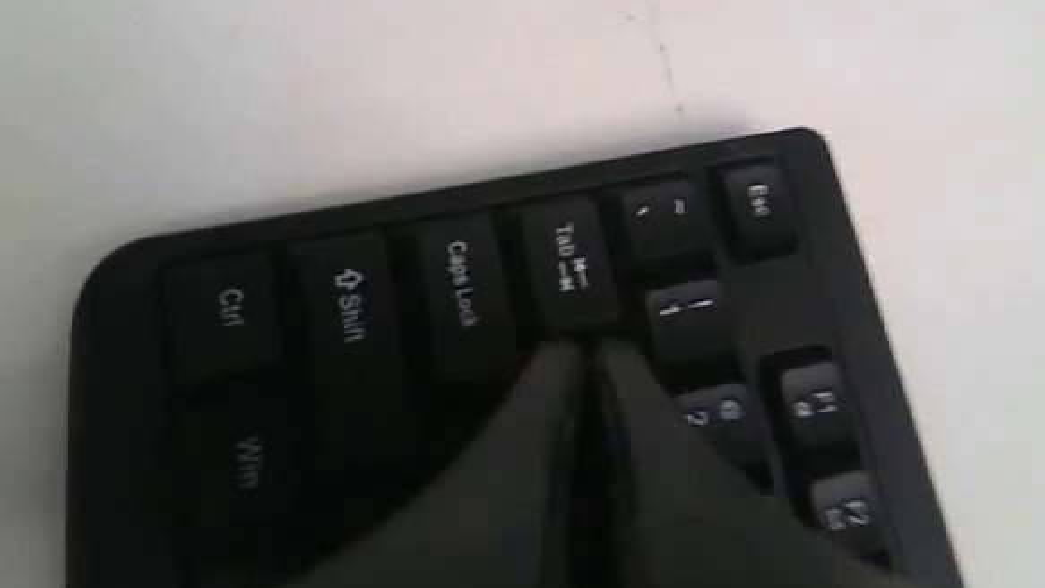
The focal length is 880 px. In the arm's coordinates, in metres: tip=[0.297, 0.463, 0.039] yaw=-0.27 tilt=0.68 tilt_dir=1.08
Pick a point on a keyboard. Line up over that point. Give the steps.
Keyboard: at (284, 373)
Going straight down, the gripper lands at: (529, 458)
Error right in the image ≈ -0.043 m
Error up in the image ≈ 0.013 m
Image right, in the arm's axes = (cos(yaw), sin(yaw)) = (cos(-0.27), sin(-0.27)) = (0.964, -0.267)
Image up, in the arm's axes = (-sin(yaw), cos(yaw)) = (0.267, 0.964)
Move = error right × image right + error up × image up = -0.043 × (0.964, -0.267) + 0.013 × (0.267, 0.964) = (-0.038, 0.024) m
New position = tip + move = (0.297, 0.463) + (-0.038, 0.024) = (0.259, 0.487) m
Distance to move = √((-0.038)² + 0.024²) = 0.045 m
Already lined up (within 0.02 m)? 0.045 ≥ 0.02, so no
